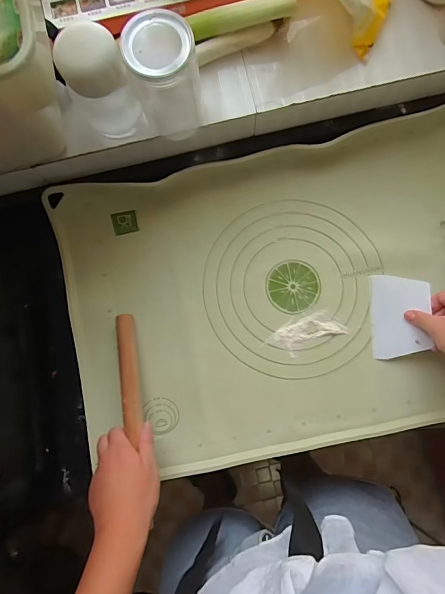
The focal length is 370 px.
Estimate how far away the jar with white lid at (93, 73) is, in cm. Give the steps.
Endpoints: (72, 23), (128, 137)
True size: about 14.6 cm
Size in the image = sqrt((128 - 72)^2 + (137 - 23)^2) = 127 px
Distance from the camera = focal length * true size / size in the image = 370 * 14.6 / 127 = 42.5 cm
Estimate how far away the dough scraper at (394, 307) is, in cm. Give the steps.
Endpoints: (388, 275), (388, 360)
True size: about 11.9 cm
Size in the image = 360 - 275 = 85 px
Distance from the camera = focal length * true size / size in the image = 370 * 11.9 / 85 = 51.8 cm
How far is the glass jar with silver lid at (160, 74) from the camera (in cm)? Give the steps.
Endpoints: (146, 10), (187, 136)
True size: about 15.1 cm
Size in the image = sqrt((187 - 146)^2 + (136 - 10)^2) = 133 px
Distance from the camera = focal length * true size / size in the image = 370 * 15.1 / 133 = 42.0 cm
